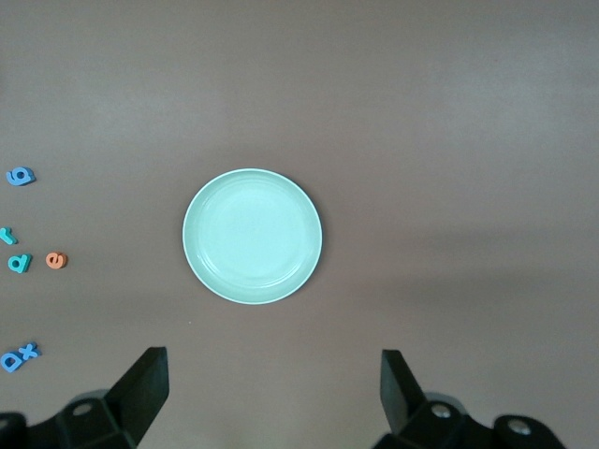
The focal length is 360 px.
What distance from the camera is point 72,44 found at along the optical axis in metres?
0.495

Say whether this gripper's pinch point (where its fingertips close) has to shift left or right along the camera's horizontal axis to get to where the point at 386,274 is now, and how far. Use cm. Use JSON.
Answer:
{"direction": "right", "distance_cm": 13.8}

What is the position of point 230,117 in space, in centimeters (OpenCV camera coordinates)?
(-10.0, -15.3, 50.8)

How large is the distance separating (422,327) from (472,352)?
0.091m

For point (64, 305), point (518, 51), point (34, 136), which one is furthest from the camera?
point (64, 305)

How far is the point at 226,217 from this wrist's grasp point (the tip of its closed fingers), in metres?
0.383

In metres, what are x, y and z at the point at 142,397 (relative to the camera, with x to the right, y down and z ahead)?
(-0.056, 0.060, 0.126)

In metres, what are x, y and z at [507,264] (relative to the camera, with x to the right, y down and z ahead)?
(0.309, 0.058, 0.540)

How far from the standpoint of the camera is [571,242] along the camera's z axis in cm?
53.2

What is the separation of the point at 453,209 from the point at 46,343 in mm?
671

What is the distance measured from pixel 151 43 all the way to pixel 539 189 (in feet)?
1.921

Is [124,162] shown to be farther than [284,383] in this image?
No

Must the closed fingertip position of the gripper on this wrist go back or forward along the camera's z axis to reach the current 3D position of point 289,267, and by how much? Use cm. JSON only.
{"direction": "forward", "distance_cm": 37.5}

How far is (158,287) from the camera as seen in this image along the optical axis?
55.8cm

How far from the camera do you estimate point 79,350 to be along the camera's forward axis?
1.904ft

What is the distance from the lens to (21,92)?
1.666 ft

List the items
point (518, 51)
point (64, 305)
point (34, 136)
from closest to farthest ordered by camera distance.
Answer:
point (518, 51) → point (34, 136) → point (64, 305)

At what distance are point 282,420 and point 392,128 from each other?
494 millimetres

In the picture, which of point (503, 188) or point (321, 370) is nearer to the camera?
point (503, 188)

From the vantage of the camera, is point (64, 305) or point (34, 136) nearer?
point (34, 136)

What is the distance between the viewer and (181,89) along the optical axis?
503mm

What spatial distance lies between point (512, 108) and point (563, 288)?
28.3 centimetres

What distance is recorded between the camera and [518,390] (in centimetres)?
57.7

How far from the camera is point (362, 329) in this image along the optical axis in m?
0.563

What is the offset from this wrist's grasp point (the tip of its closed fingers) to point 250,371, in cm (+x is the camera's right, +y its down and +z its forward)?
(-7.2, 17.5, 41.7)

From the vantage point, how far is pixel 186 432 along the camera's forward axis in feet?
1.987

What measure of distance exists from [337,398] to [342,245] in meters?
0.255
